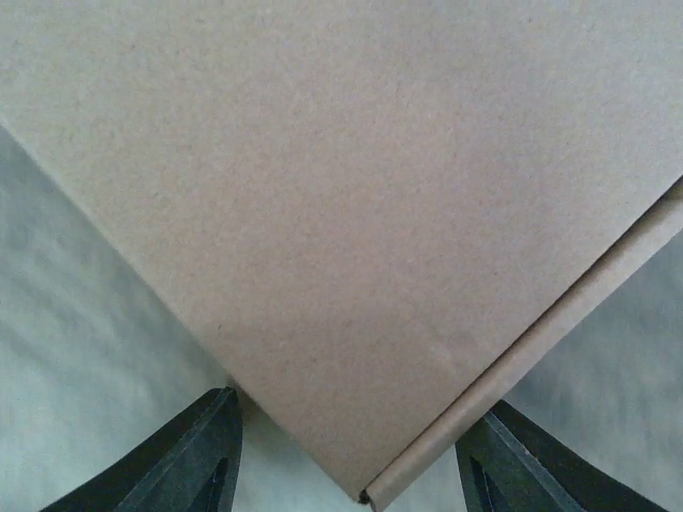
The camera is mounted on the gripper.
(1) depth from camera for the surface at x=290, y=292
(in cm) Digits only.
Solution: 7.8
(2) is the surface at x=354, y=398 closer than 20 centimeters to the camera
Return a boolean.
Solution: True
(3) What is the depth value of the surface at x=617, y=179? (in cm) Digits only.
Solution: 7.9
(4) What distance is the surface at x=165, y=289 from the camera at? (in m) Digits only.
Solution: 0.077
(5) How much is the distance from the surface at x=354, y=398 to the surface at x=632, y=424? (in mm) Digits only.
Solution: 89
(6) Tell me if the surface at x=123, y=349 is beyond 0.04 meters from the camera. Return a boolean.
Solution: True
